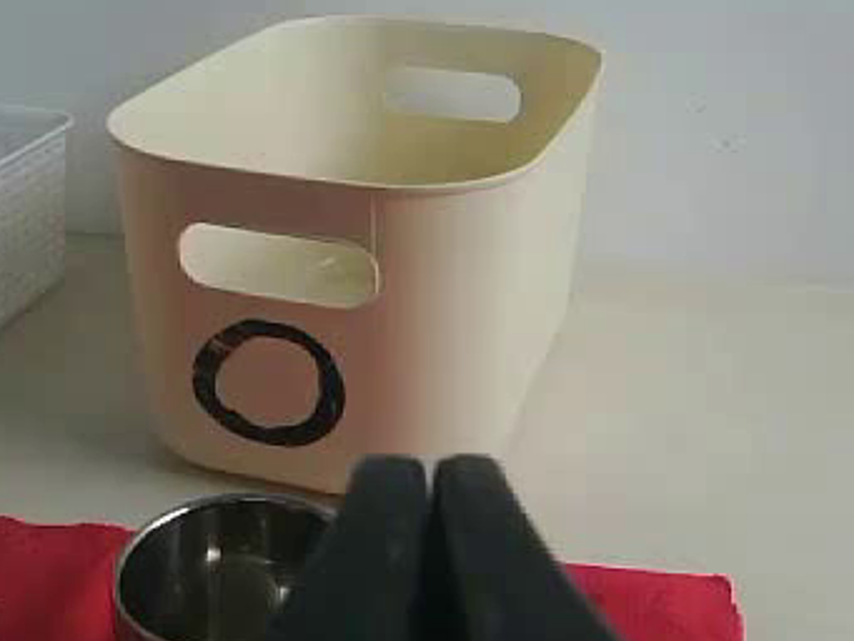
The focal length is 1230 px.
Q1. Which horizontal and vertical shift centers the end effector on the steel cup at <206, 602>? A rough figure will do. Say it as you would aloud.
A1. left by six centimetres and down by sixteen centimetres

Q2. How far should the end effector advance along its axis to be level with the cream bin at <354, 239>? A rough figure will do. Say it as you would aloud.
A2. thirty-one centimetres

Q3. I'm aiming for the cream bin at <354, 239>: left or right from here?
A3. left

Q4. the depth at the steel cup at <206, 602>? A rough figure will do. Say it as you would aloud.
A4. thirty-six centimetres

